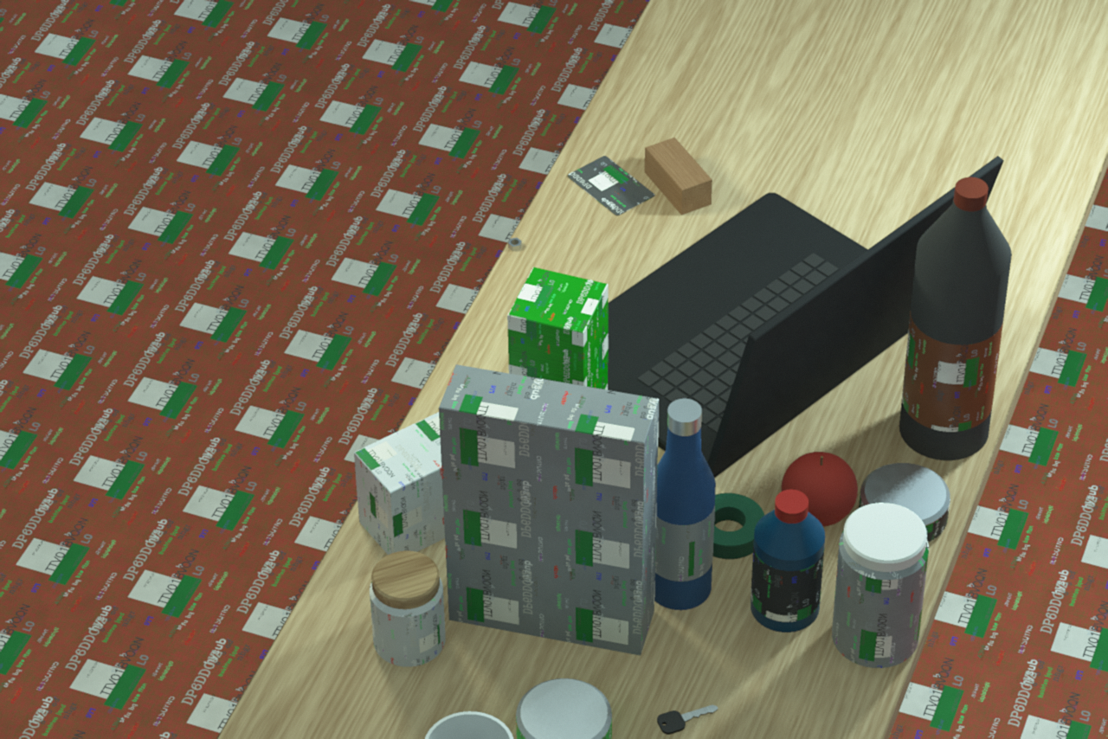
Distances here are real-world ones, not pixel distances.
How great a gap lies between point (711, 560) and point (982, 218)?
0.400 meters

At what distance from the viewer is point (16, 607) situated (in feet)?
11.983

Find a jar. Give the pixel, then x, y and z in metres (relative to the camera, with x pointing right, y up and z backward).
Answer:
(407, 609), at (-0.131, -0.215, -2.707)

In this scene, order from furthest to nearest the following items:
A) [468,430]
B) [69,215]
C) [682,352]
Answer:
[69,215]
[682,352]
[468,430]

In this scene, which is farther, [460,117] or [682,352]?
[460,117]

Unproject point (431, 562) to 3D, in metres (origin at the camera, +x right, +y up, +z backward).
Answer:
(-0.110, -0.174, -2.726)

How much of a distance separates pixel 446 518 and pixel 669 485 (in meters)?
0.202

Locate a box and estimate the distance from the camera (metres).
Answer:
(550,508), 2.662 metres

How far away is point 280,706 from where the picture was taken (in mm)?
2729

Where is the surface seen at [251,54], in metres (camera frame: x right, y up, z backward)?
(-0.442, 0.460, -4.427)

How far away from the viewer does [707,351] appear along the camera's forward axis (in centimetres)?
304.0

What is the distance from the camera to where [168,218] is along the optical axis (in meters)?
4.166

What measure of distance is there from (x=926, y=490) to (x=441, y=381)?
0.503 meters

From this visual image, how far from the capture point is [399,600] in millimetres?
2696

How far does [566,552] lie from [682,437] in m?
0.147

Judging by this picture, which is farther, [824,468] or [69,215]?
[69,215]

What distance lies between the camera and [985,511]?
3.753m

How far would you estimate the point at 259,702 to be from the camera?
2.733m

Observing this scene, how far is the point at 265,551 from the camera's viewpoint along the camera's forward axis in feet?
12.190
